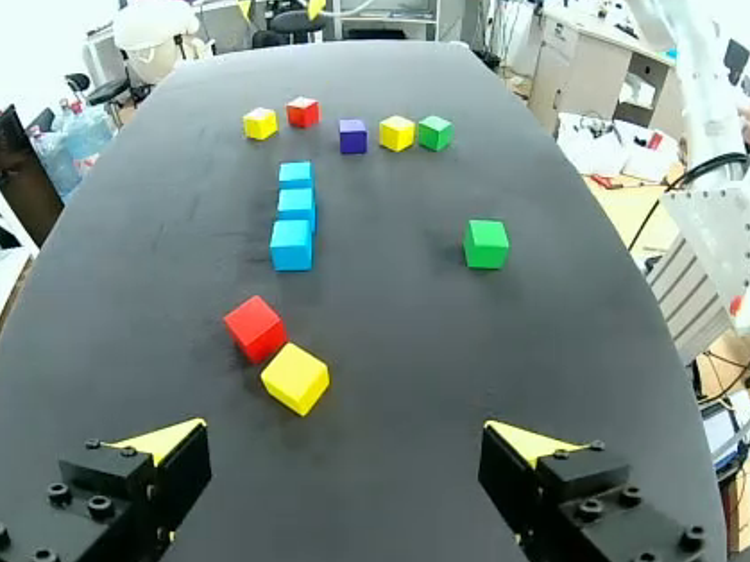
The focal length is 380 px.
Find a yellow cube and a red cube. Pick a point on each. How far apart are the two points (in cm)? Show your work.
Yellow cube: at (296, 378), depth ≈ 22.9 cm
Red cube: at (256, 326), depth ≈ 25.5 cm
Difference in the image plane ≈ 4.3 cm
Depth difference = 25.5 − 22.9 = 2.6 cm
Distance = √(difference in the image plane² + depth difference²) = √(4.3² + 2.6²) = 5.0 cm
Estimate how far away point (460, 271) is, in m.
0.313
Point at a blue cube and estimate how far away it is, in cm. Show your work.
Pixel: (292, 240)
Edge pixels: (291, 219), (291, 269)
Size in pixels = 269 − 219 = 50 px
Real size ≈ 4.2 cm
Distance = focal length × real size ÷ size in pixels = 380 × 4.2 ÷ 50 = 31.9 cm
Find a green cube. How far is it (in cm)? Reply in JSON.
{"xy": [487, 240], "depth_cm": 29.5}
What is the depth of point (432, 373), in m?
0.258
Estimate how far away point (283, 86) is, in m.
0.569
